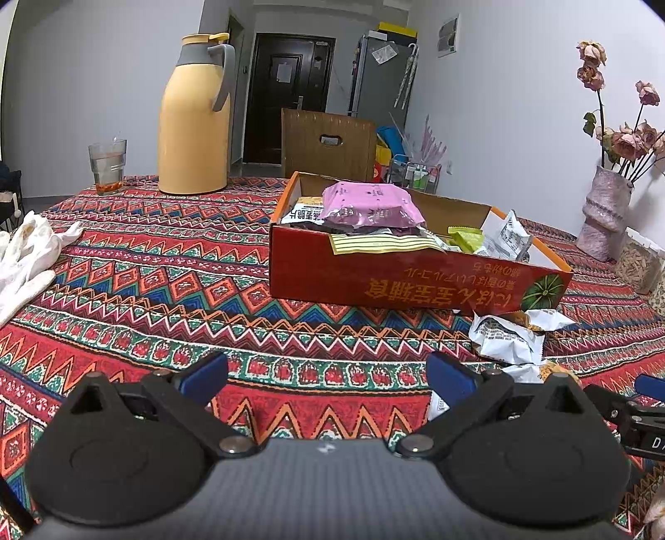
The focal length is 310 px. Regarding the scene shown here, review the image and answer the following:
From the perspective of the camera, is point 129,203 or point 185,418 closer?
point 185,418

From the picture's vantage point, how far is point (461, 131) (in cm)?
166.3

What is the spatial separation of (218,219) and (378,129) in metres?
2.580

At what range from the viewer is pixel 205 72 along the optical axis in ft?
1.390

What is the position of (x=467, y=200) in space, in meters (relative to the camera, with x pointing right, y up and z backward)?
(0.790, 0.440, -1.598)

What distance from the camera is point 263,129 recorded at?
429.2cm

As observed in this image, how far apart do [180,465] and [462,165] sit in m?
1.950

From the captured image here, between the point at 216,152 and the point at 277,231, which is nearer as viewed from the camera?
the point at 277,231

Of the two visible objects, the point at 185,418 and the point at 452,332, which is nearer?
the point at 185,418

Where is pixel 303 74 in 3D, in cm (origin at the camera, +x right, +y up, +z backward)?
(-36.3, 300.8, -390.2)

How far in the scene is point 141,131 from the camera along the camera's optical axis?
7.233 ft

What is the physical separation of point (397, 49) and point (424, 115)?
0.863 m

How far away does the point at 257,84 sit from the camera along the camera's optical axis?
3.928 m

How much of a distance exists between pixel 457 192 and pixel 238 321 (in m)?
1.805

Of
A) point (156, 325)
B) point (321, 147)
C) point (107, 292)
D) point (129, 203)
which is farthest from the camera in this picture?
point (321, 147)

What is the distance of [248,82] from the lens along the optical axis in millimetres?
3884

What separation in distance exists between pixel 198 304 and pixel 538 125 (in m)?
1.387

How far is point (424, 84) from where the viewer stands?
7.395ft

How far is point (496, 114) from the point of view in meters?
1.265

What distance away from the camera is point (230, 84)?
0.432 m

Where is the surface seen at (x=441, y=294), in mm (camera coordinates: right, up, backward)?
(105, -15, -276)

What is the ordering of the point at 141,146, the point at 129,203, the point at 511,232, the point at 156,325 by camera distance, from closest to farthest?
the point at 156,325 → the point at 511,232 → the point at 129,203 → the point at 141,146

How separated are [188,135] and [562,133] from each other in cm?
122.7
